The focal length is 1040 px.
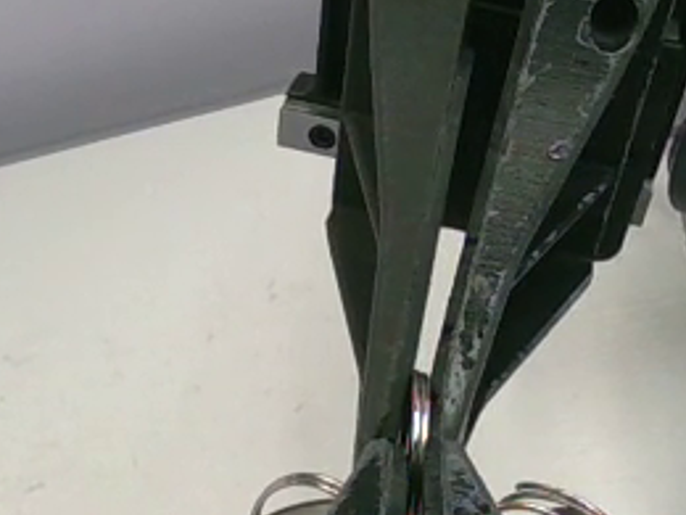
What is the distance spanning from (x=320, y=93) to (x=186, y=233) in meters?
0.521

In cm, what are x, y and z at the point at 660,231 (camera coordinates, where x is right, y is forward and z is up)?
(18.7, 59.8, 1.5)

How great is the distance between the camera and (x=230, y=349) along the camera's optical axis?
65.7 cm

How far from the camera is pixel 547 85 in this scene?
15.9 centimetres

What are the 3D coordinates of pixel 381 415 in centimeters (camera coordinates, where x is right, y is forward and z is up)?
(0.6, 15.3, -2.4)

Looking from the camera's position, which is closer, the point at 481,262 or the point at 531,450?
the point at 481,262

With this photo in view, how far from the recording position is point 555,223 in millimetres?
181

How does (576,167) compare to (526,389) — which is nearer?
(576,167)

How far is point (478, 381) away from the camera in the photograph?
0.171m

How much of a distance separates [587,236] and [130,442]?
48.4 cm

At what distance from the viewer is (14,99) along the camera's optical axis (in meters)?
0.869

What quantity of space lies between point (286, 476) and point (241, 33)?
380mm

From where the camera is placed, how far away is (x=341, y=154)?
0.215 metres

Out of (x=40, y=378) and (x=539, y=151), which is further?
(x=40, y=378)

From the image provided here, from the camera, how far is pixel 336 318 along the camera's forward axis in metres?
0.643

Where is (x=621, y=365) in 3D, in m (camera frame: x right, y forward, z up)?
(0.153, 0.555, -0.059)

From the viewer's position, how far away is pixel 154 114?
0.876 metres

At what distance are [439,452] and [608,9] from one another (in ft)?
0.245

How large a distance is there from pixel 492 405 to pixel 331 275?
5.86 inches

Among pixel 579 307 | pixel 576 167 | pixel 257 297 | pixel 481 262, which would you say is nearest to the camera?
pixel 481 262

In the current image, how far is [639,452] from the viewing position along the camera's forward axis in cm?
52.2

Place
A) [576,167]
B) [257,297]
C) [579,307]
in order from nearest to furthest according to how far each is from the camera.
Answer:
[576,167] → [579,307] → [257,297]

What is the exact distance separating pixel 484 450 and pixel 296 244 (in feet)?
0.674
